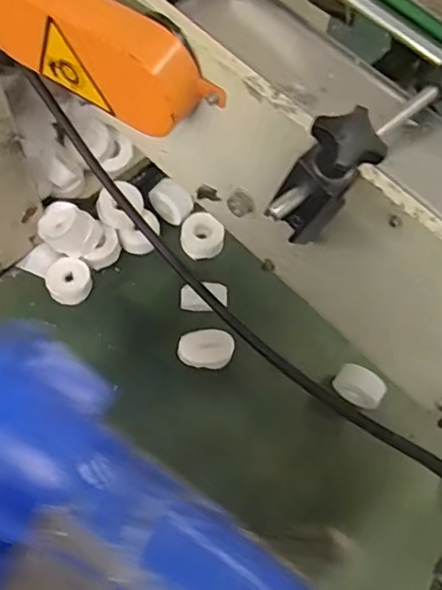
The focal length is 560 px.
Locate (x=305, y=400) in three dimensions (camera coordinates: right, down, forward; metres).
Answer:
(0.169, 0.219, 1.156)

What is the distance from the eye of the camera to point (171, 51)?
52.3 cm

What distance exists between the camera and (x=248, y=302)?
1.279 m

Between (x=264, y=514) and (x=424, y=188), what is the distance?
83.4 cm

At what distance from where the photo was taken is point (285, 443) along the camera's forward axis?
1.151 metres

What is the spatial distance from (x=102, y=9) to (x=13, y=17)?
124 millimetres

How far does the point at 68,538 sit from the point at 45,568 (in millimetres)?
17

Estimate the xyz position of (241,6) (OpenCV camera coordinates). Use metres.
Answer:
(0.018, -0.279, 0.567)

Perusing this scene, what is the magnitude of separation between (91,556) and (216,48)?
1.409 ft

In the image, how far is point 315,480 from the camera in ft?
3.691

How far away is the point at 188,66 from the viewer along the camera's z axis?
524mm

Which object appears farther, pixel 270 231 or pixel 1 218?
pixel 1 218

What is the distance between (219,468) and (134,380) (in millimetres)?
255

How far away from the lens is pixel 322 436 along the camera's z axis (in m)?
1.139

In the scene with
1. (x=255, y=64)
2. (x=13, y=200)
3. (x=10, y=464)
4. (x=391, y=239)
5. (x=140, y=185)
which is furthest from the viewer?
(x=140, y=185)

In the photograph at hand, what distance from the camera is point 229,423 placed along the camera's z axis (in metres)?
1.171

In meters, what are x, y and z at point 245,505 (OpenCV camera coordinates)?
(0.048, 0.431, 1.127)

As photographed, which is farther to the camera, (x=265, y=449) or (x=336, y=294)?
(x=265, y=449)

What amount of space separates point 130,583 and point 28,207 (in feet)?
3.186

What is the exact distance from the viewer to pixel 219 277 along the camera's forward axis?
129.6 centimetres

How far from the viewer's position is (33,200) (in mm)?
1133

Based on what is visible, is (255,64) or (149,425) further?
(149,425)

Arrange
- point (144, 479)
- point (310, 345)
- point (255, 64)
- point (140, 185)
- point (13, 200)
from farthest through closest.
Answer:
1. point (140, 185)
2. point (310, 345)
3. point (13, 200)
4. point (255, 64)
5. point (144, 479)
